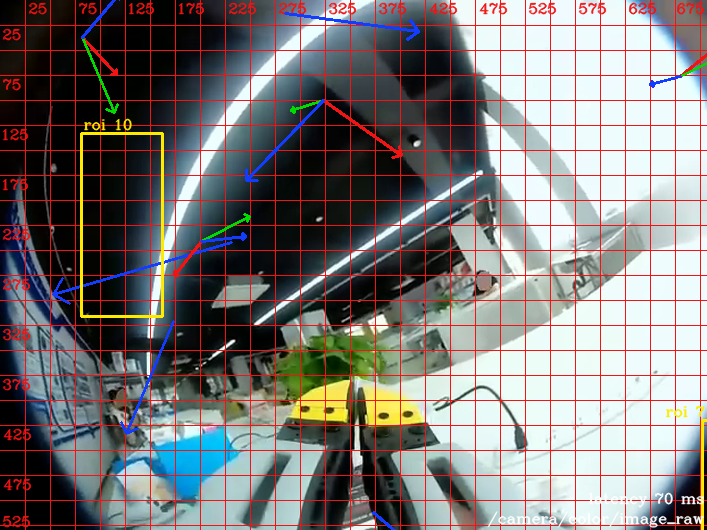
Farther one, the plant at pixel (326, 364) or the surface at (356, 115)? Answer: The surface at (356, 115)
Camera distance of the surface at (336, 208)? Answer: 3.08 m
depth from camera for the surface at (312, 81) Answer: 1.41 m
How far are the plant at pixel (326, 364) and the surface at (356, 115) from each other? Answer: 2.20 m
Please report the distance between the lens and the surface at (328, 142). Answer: 2.10 m
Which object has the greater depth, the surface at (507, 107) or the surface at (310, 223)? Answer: The surface at (310, 223)
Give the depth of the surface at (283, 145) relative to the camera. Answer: 1.91 m
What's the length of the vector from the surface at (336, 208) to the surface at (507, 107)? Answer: 2.48 m
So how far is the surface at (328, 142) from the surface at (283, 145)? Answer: 0.47 m
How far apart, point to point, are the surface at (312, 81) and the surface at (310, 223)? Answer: 1.99 m
